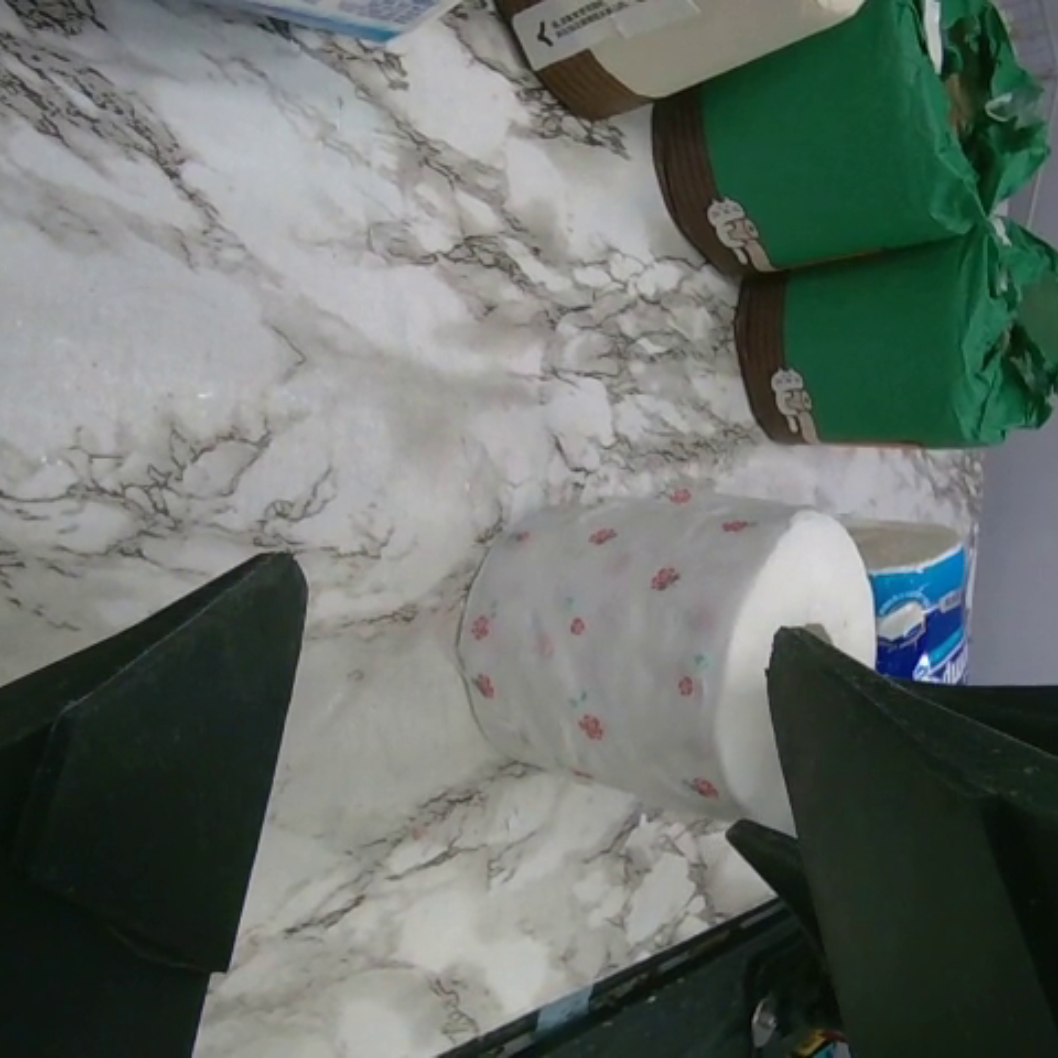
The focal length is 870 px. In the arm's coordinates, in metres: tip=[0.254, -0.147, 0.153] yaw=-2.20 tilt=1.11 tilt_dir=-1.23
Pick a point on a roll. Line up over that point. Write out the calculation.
Roll: at (624, 618)
Spot straight below the gripper: (167, 592)
Error right in the picture ≈ 0.113 m
Error up in the picture ≈ -0.012 m
Picture right, in the arm's axes = (cos(yaw), sin(yaw)) = (cos(-2.20), sin(-2.20)) = (-0.589, -0.808)
Picture up, in the arm's axes = (-sin(yaw), cos(yaw)) = (0.808, -0.589)
Move = error right × picture right + error up × picture up = 0.113 × (-0.589, -0.808) + (-0.012) × (0.808, -0.589) = (-0.076, -0.084) m
Goal = tip + move = (0.254, -0.147) + (-0.076, -0.084) = (0.178, -0.231) m
Length of the move = √((-0.076)² + (-0.084)²) = 0.113 m
Lined up to begin with (within 0.02 m)? 0.113 ≥ 0.02, so no
